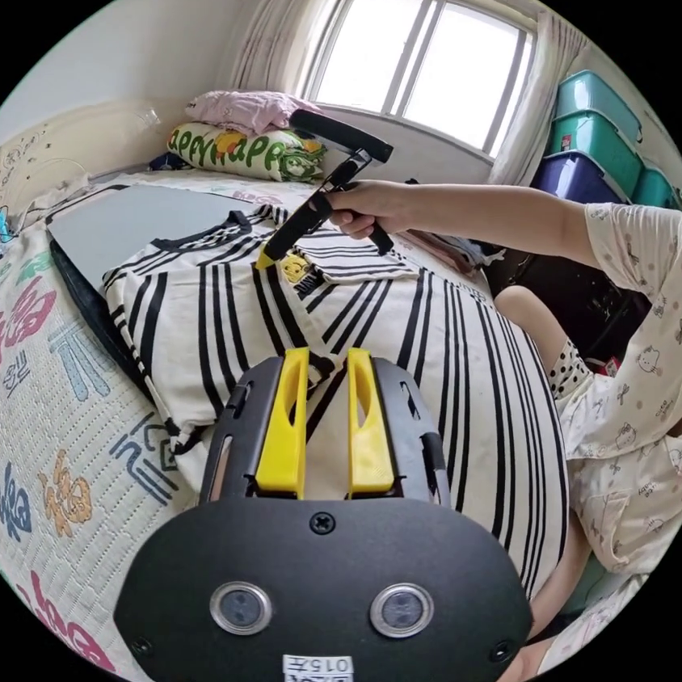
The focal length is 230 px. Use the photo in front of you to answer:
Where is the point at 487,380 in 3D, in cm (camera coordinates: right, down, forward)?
(22.8, 5.9, 31.0)

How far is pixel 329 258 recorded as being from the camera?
15.51 inches

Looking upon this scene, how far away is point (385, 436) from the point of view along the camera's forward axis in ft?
0.246

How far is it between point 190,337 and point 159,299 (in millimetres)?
81

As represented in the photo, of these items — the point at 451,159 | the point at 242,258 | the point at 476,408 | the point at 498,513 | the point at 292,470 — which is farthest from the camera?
the point at 451,159

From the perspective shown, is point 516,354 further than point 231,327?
Yes

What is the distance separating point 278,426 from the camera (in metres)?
0.077

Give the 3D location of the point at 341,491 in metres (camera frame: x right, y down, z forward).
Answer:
(0.002, 0.120, 0.159)

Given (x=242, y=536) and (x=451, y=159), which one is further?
(x=451, y=159)

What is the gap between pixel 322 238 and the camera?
45.8cm

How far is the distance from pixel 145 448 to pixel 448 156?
6.151 ft

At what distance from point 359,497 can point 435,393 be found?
227 millimetres

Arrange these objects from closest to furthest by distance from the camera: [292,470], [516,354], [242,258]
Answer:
[292,470] < [242,258] < [516,354]

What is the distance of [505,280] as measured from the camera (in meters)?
0.903

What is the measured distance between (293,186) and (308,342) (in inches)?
47.98

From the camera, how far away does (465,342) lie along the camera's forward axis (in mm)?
359

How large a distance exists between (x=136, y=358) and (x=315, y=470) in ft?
0.661

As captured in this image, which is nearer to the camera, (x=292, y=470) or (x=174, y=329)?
(x=292, y=470)

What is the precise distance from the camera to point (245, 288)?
283 millimetres

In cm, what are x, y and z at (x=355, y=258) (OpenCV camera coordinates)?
(2.9, -16.1, 43.1)

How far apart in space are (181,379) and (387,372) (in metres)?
0.179

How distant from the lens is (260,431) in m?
0.073

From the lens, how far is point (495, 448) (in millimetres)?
227
